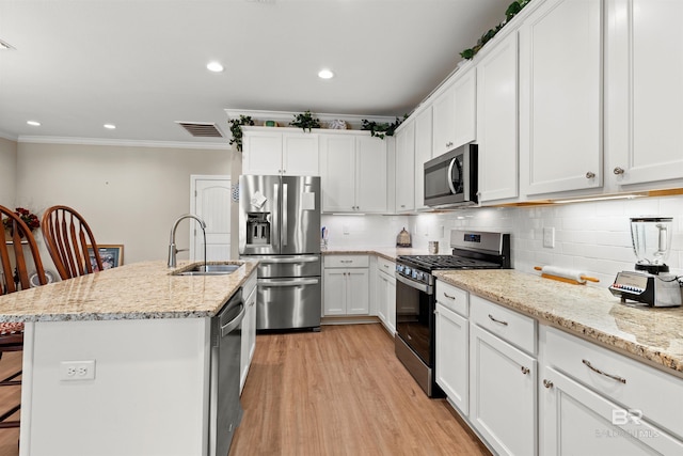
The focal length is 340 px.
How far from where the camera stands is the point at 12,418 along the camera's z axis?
6.77 feet

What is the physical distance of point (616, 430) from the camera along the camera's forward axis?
3.24 ft

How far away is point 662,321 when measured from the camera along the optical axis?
3.59ft

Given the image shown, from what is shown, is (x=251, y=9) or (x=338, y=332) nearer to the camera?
(x=251, y=9)

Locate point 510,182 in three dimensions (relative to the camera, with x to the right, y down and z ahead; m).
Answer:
(0.98, -0.26, 1.97)

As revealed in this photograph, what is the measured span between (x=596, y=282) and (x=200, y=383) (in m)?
1.85

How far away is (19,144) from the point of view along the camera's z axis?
5363mm

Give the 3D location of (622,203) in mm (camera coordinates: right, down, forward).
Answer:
(1332, -116, 1612)

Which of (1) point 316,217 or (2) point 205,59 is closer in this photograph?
(2) point 205,59

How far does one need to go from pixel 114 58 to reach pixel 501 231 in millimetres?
3453

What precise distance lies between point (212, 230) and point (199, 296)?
183 inches

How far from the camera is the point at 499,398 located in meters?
1.58

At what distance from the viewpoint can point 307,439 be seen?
74.7 inches

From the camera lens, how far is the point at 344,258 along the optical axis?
399cm

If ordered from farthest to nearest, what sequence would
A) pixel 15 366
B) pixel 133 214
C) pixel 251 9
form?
pixel 133 214 > pixel 15 366 > pixel 251 9

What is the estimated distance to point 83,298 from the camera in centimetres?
134

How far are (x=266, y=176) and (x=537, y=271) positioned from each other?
2.70 meters

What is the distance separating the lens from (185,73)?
313cm

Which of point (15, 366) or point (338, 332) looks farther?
point (338, 332)

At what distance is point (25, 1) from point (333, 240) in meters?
3.42

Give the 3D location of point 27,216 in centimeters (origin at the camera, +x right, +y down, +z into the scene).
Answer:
(-479, -18, 519)

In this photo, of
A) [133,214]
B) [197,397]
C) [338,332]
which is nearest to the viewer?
[197,397]

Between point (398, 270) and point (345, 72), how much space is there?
72.9 inches
